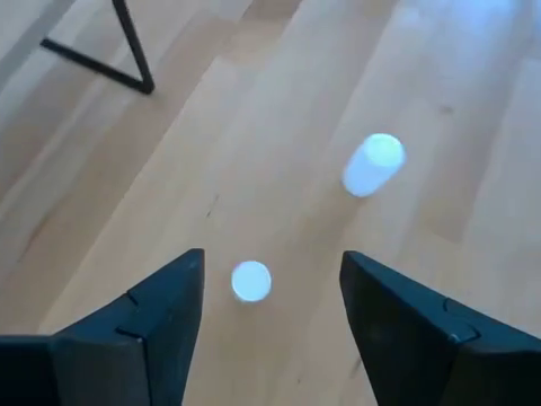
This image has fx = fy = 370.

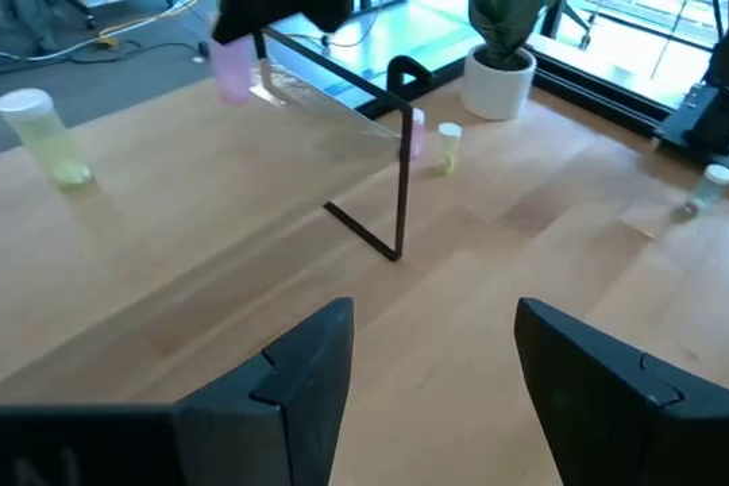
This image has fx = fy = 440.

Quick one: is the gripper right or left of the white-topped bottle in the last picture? Right
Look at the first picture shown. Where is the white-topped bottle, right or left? Right
